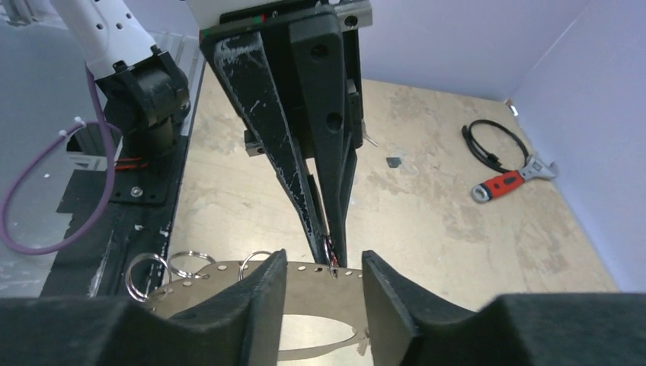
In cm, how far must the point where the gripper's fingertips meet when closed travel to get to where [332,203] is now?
2.9

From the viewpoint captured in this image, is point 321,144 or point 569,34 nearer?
point 321,144

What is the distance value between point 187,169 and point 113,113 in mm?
124

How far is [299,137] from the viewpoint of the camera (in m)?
0.170

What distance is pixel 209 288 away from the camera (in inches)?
6.01

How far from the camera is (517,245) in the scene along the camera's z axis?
55.3 cm

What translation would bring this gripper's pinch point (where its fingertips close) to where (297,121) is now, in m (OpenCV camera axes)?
(-0.014, -0.059, 0.018)

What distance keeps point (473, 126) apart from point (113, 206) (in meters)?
0.687

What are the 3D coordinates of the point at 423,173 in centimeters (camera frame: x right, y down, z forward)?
(17.1, -2.5, 59.9)

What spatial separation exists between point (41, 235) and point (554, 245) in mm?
753

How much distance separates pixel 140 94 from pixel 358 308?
328 millimetres

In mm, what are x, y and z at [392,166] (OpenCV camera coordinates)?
(113, -37, 589)

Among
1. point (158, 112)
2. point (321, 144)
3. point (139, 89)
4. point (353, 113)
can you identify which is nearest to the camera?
point (321, 144)

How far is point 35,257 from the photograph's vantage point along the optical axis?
359 mm

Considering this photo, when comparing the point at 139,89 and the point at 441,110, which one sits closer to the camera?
the point at 139,89

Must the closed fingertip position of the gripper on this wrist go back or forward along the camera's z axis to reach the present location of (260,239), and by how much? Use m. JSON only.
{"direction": "forward", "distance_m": 0.297}

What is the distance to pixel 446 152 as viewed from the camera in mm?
651

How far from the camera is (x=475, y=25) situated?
2.244ft

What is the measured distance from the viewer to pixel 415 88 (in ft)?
2.491

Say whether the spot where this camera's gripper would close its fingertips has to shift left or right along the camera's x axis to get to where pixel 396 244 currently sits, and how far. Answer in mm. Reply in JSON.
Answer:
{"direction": "right", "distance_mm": 102}

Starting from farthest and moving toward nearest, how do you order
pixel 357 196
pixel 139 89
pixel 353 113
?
1. pixel 357 196
2. pixel 139 89
3. pixel 353 113

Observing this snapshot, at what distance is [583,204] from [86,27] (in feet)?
2.735

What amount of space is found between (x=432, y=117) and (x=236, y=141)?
1.362 feet

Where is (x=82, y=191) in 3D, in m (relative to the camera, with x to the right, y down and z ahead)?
(-0.312, 0.005, 0.413)

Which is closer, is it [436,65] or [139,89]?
[139,89]

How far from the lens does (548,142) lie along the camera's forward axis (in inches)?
28.87

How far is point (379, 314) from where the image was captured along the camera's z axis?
0.347ft
